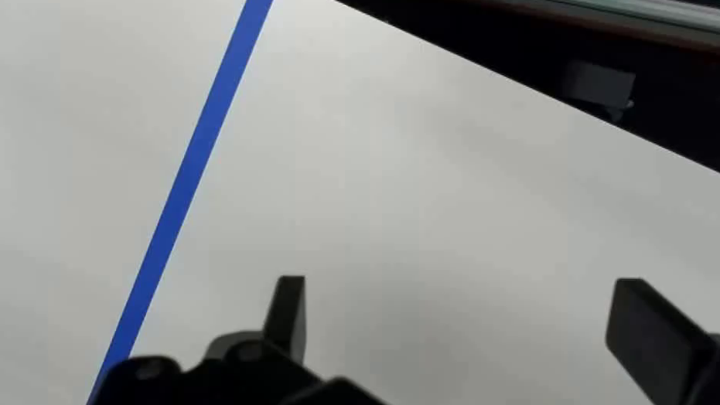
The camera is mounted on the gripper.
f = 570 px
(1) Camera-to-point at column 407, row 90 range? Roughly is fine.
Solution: 53 cm
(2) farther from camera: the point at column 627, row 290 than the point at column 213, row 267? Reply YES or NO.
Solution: NO
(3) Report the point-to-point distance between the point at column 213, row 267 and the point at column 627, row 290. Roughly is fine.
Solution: 48 cm
